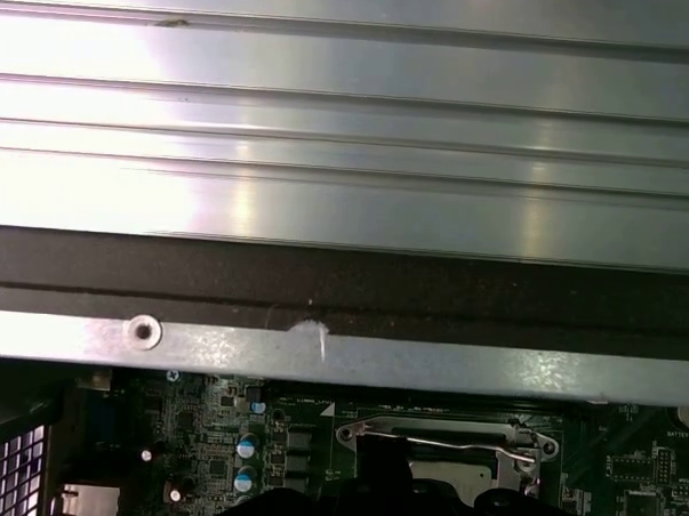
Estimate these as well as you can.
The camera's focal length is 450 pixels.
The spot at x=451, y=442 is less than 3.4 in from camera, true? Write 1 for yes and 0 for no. 0
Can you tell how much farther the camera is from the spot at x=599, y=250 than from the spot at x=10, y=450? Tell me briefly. It's 2.7 in farther away.
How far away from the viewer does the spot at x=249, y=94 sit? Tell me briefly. Close to 9.5 in.
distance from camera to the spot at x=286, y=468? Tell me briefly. About 7.9 in from the camera.
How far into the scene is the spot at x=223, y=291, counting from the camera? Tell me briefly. Estimated at 2.4 in.
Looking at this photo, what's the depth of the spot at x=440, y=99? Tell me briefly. I'd say 9.4 in.
